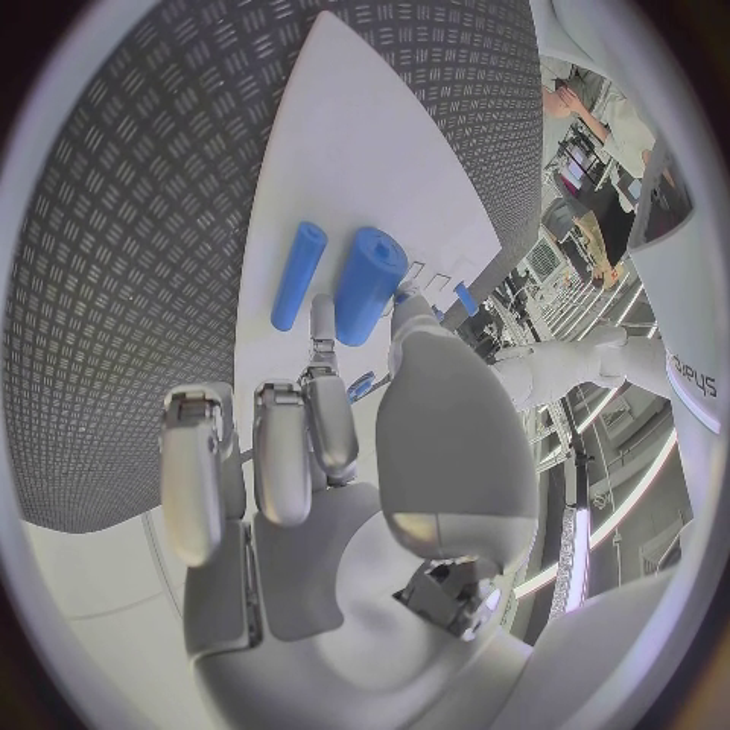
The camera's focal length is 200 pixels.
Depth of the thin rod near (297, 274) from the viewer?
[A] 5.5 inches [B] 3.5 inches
B
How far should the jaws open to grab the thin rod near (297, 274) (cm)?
1.3 centimeters
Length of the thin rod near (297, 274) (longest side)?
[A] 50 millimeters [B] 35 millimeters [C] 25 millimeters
A
